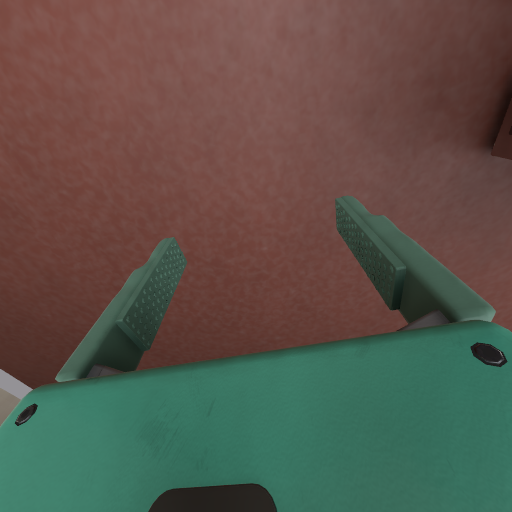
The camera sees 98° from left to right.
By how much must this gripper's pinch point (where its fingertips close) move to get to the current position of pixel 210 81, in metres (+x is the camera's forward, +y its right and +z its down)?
(0.726, -0.179, -0.676)

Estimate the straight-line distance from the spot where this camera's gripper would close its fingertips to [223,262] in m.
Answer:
1.242

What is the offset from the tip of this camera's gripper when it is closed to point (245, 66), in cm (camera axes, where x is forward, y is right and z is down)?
(70.0, -4.0, -71.4)

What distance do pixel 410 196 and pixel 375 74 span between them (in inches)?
23.17

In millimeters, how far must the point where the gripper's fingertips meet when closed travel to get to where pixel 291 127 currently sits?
993

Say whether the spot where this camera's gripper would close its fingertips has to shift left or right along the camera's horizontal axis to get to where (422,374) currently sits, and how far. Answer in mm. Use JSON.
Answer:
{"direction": "right", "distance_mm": 29}

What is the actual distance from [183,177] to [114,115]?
35.5 centimetres

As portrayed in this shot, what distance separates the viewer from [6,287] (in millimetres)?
1485

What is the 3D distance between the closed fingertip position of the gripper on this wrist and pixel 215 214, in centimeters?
108.7

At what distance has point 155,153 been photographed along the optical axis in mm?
1018

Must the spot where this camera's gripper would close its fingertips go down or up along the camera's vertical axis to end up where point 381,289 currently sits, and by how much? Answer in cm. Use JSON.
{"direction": "down", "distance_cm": 2.9}

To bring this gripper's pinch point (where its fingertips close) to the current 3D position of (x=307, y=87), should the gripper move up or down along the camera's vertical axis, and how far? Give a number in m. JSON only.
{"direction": "up", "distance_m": 0.661}

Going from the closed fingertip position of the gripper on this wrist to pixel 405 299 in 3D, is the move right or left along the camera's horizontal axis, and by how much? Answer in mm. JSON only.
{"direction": "right", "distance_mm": 55}

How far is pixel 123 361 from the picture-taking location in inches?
3.54

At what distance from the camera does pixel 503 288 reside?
1.496 metres

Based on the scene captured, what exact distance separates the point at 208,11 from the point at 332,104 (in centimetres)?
55.1

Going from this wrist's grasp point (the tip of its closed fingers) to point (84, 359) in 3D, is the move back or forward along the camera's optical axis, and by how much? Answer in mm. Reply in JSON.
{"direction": "back", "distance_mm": 70}

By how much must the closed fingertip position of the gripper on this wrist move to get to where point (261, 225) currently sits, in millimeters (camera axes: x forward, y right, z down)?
(1081, 32, -155)

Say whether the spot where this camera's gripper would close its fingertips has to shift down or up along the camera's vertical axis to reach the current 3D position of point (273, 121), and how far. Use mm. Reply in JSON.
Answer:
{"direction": "up", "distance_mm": 564}

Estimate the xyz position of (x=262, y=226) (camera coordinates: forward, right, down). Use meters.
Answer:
(1.230, 0.036, -0.165)
